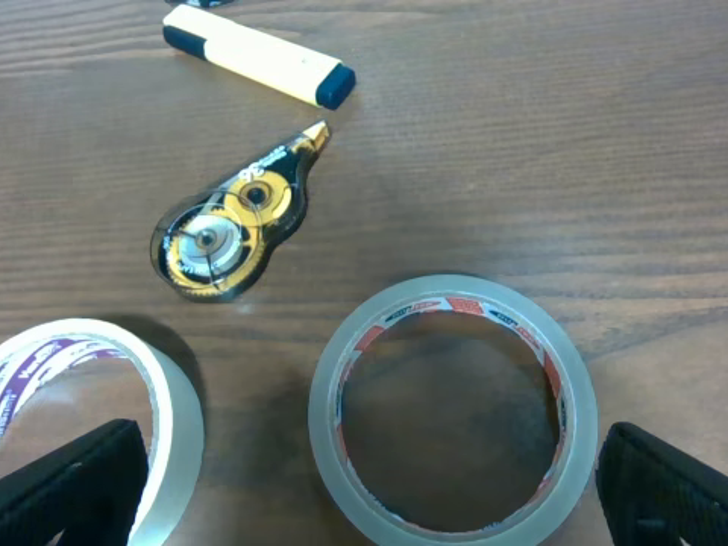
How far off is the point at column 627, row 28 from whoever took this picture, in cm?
24.4 cm
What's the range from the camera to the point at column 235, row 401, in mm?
184 mm
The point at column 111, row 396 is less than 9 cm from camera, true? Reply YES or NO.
NO
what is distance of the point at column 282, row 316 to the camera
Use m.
0.197 m
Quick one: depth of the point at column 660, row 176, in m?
0.203 m
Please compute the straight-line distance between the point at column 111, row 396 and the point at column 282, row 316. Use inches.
2.9 in
